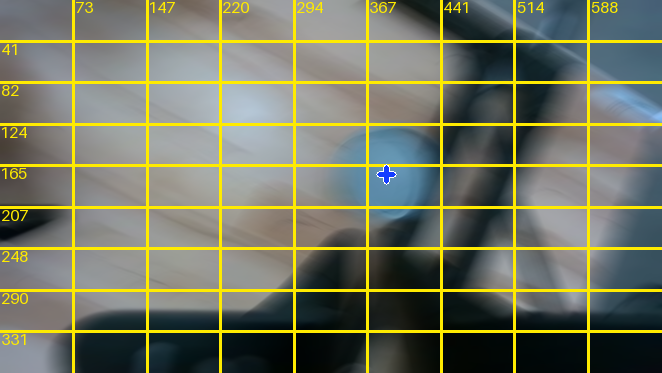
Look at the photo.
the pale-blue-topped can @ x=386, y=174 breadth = 64 mm
